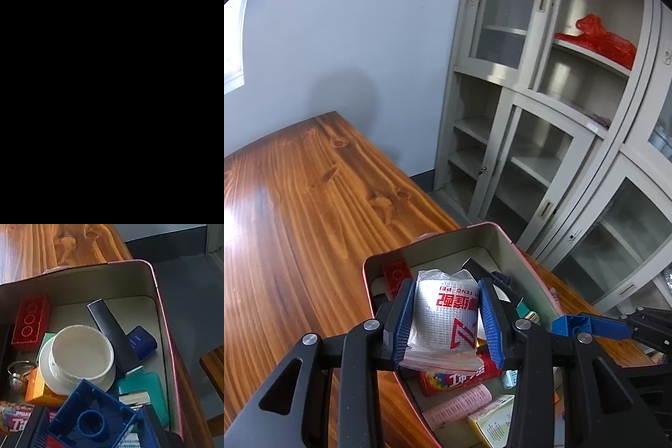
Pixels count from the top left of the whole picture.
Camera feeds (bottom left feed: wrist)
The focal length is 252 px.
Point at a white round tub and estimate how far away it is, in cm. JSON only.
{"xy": [82, 355], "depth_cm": 19.9}
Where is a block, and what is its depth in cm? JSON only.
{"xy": [92, 423], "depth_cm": 10.8}
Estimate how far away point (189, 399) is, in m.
0.213
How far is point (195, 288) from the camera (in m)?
1.175
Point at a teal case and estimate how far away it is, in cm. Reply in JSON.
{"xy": [149, 387], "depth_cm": 20.7}
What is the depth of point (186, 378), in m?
0.224
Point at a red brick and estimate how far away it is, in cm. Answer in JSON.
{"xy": [30, 323], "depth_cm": 26.8}
